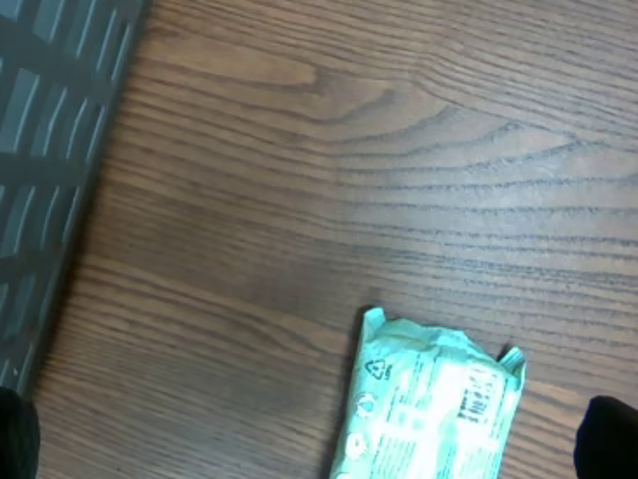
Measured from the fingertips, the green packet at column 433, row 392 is 18.0 cm away.
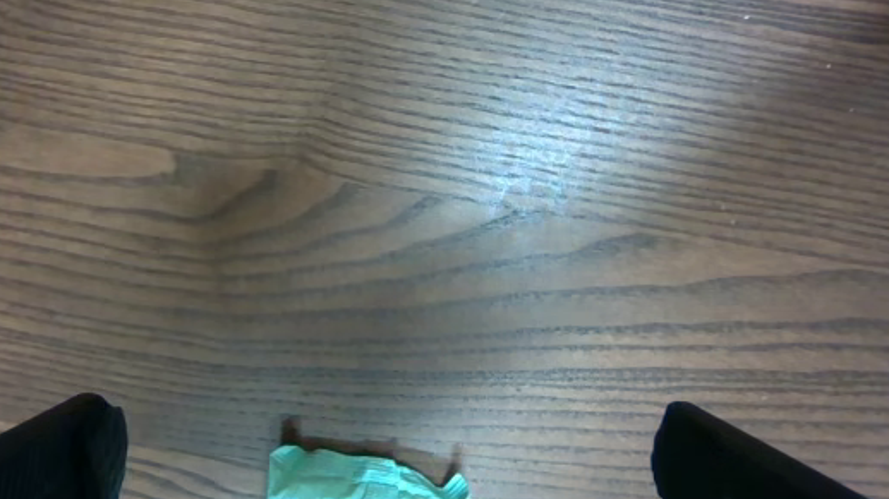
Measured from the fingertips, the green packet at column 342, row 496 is 13.3 cm away.
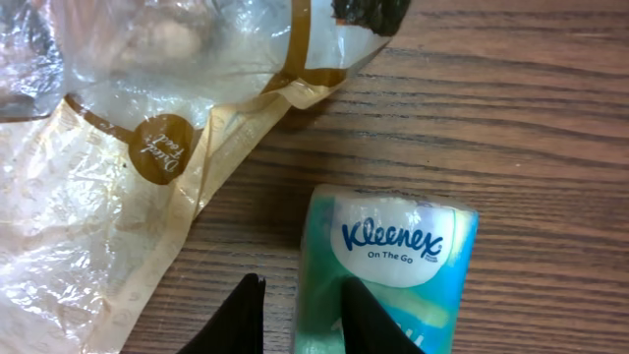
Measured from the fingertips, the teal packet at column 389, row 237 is 2.9 cm away.
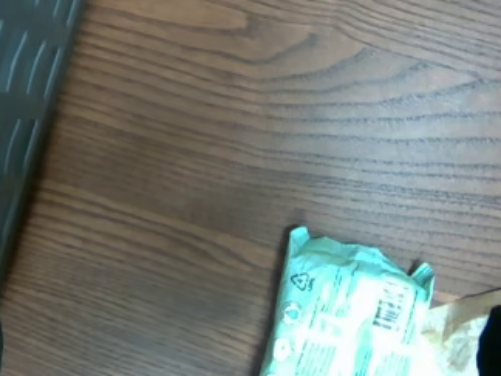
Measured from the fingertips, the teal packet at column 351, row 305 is 17.9 cm away.
